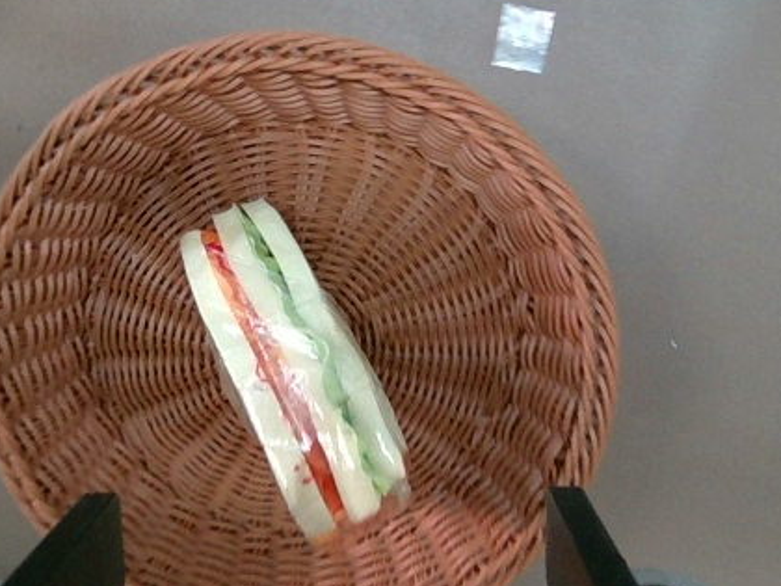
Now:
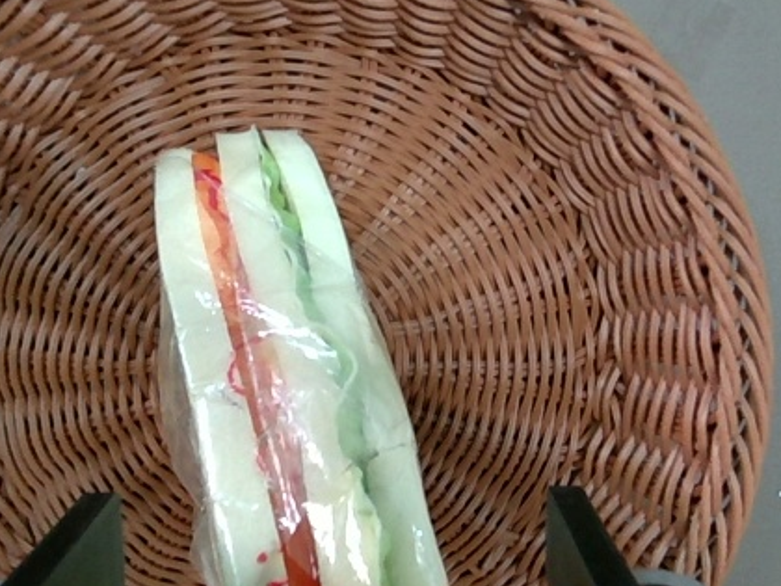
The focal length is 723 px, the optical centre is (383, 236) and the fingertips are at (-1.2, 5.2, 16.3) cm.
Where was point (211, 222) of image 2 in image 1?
[223, 278]
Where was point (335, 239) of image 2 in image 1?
[303, 269]
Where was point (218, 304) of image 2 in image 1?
[240, 331]
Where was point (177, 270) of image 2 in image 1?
[210, 315]
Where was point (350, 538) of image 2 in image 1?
[341, 447]
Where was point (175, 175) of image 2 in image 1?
[194, 252]
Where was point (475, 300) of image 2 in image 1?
[424, 269]
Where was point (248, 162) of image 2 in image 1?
[236, 231]
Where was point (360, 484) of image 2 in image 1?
[341, 417]
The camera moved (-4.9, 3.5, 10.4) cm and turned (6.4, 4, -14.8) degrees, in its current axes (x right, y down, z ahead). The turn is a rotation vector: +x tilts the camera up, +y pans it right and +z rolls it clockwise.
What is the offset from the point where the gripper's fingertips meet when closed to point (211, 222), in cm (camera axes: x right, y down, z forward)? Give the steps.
In image 1: (223, 278)
Lens distortion: small
Corrected for the turn = (223, 278) rotated by (-6.4, -4, 14.8) degrees = (152, 310)
Disparity in y = 310 - 222 = 88 px
Pixels from centre = 310 - 236 = 74 px
Depth = (focal length * move down - pixels from centre * move ahead) / disparity = (723 * 3.5 - 74 * 10.4) / 88 = (2530.5 - 769.6) / 88 = 1760.9 / 88 = 20.0 cm
Right of the camera = (x - centre x) * depth / focal length = (211 - 383) * 20.0 / 723 = -4.8 cm
Down from the camera = (y - centre y) * depth / focal length = (222 - 236) * 20.0 / 723 = -0.4 cm
From the fingertips = (right, down, depth) - fingertips = (-4.8, -0.4, 20.0) - (-1.2, 5.2, 16.3) = (-3.6, -5.6, 3.7) cm
Between the fingers? no
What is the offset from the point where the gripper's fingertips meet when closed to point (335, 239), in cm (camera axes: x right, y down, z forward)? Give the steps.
In image 1: (303, 269)
Lens distortion: small
Corrected for the turn = (303, 269) rotated by (-6.4, -4, 14.8) degrees = (234, 322)
Disparity in x = 234 - 335 = -101 px
Pixels from centre = 234 - 383 = -149 px
Depth = (focal length * move right - pixels from centre * move ahead) / disparity = (723 * (-4.9) - (-149) * 10.4) / (-101) = (-3542.7 - (-1549.6)) / (-101) = -1993.1 / (-101) = 19.7 cm
Right of the camera = (x - centre x) * depth / focal length = (335 - 383) * 19.7 / 723 = -1.3 cm
Down from the camera = (y - centre y) * depth / focal length = (239 - 236) * 19.7 / 723 = 0.1 cm
From the fingertips = (right, down, depth) - fingertips = (-1.3, 0.1, 19.7) - (-1.2, 5.2, 16.3) = (-0.1, -5.1, 3.4) cm
Between the fingers? no
